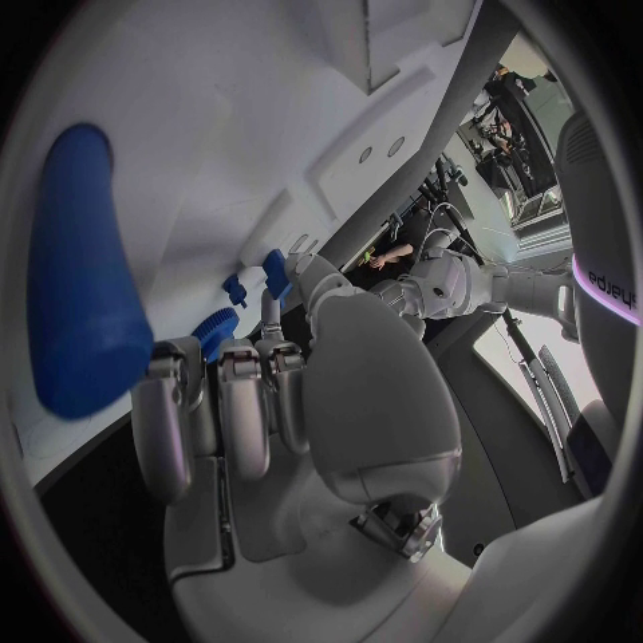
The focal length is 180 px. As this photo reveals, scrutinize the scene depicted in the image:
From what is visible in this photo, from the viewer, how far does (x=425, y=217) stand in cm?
130.6

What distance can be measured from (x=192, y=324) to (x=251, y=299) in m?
0.08

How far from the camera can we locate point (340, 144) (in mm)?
93

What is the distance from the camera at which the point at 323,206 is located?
6.02 inches

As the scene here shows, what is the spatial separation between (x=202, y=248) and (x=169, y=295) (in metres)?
0.03

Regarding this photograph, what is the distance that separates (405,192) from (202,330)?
55.1cm

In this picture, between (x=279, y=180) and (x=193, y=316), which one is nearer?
(x=279, y=180)

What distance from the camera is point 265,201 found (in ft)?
0.31

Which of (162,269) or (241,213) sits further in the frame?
(241,213)

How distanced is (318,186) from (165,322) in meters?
0.13

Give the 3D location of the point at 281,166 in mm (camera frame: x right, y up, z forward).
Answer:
(-18, 65, 80)

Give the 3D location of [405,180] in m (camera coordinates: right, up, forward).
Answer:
(0.195, 0.249, 0.322)

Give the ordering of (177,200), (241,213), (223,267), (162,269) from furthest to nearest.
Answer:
(223,267), (241,213), (162,269), (177,200)

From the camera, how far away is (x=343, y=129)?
0.281 feet

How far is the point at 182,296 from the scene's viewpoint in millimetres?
93

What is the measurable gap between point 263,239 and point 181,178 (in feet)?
0.25

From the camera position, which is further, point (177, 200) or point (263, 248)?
point (263, 248)

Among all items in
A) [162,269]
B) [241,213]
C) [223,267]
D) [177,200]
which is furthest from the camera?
[223,267]

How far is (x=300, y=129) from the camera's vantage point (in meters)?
0.07

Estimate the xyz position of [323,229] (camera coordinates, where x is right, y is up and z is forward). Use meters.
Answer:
(0.008, 0.082, 0.191)

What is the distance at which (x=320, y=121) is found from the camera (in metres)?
0.07

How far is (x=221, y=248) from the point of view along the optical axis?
94mm

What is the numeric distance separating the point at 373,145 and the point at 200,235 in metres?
0.13
